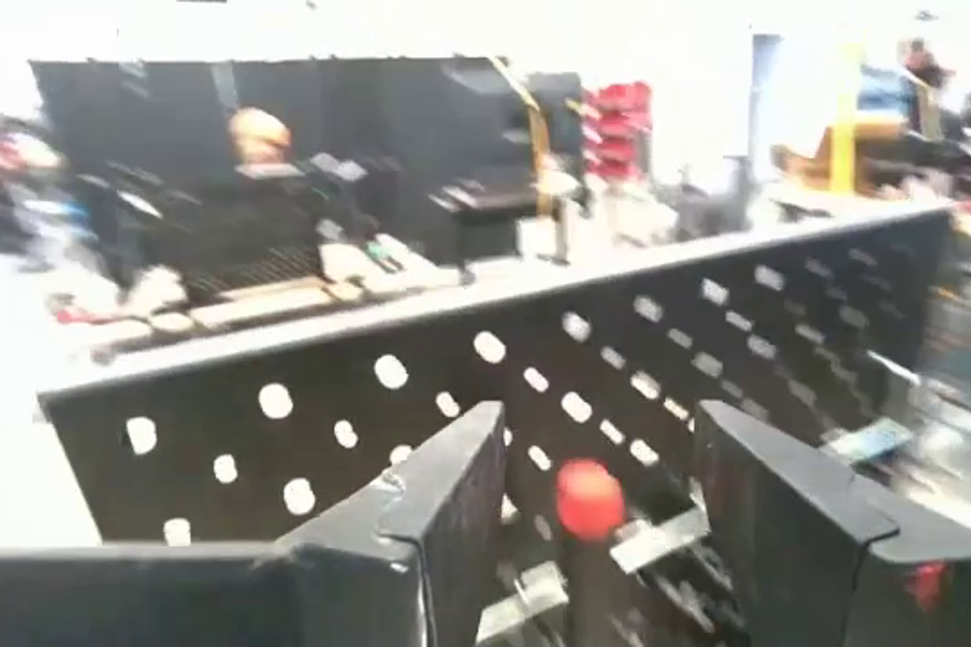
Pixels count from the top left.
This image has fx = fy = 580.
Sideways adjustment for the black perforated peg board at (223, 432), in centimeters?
8.0 centimeters left
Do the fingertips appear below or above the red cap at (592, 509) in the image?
above
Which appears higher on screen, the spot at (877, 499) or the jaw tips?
the jaw tips
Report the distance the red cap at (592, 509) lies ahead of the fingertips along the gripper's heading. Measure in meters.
0.017 meters
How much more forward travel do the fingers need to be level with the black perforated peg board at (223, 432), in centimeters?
1.1 centimeters
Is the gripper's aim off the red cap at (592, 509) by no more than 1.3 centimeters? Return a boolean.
false
